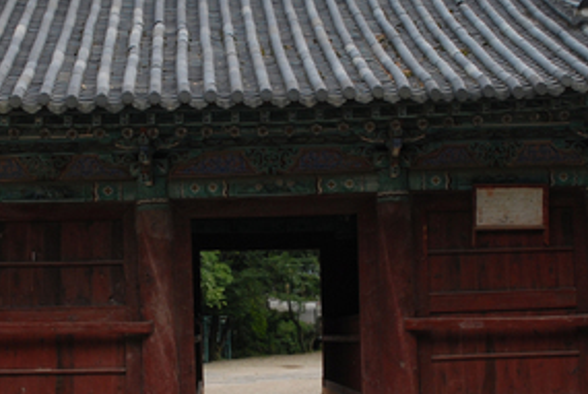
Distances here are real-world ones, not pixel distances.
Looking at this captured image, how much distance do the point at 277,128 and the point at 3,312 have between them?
3201 millimetres

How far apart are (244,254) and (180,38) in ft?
96.9

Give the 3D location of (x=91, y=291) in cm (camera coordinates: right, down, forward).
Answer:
(-198, 93, 864)

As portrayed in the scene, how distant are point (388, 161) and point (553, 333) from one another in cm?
237

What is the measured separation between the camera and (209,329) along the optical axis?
1420 inches

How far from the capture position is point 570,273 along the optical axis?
9.01 m

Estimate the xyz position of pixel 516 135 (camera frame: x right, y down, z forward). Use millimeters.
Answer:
(2180, -611, 8901)

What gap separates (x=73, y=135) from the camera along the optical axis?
27.2 ft

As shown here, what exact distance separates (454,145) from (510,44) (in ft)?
4.13

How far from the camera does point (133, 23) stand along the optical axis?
9.71 m

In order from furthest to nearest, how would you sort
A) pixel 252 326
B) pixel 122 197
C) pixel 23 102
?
1. pixel 252 326
2. pixel 122 197
3. pixel 23 102

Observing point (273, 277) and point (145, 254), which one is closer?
point (145, 254)

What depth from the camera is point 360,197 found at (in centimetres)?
896

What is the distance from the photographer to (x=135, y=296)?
28.4 feet

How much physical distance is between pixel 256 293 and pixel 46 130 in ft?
96.7

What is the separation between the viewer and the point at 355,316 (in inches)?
420

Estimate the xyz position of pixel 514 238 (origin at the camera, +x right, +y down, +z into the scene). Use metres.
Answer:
(2.18, 0.41, 8.98)

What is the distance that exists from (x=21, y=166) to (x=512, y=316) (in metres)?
4.98

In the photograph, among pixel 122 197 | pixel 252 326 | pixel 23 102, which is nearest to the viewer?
pixel 23 102

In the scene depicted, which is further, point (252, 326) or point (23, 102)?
point (252, 326)

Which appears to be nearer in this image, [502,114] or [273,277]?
[502,114]

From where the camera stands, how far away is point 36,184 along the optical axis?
28.2 feet

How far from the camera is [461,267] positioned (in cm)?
895
